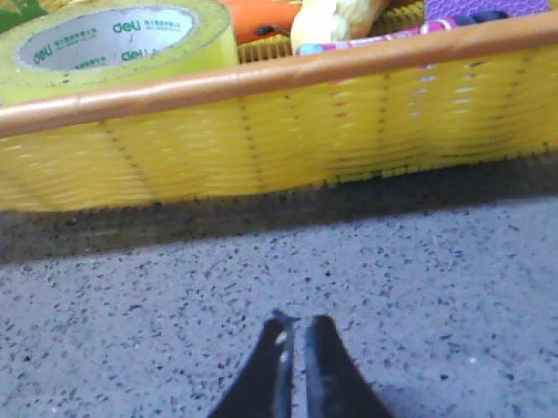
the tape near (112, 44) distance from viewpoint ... 29.1 centimeters
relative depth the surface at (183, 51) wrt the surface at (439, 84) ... 4.9 centimeters
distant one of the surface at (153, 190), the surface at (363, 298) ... the surface at (153, 190)
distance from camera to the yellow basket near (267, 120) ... 17.7 centimeters
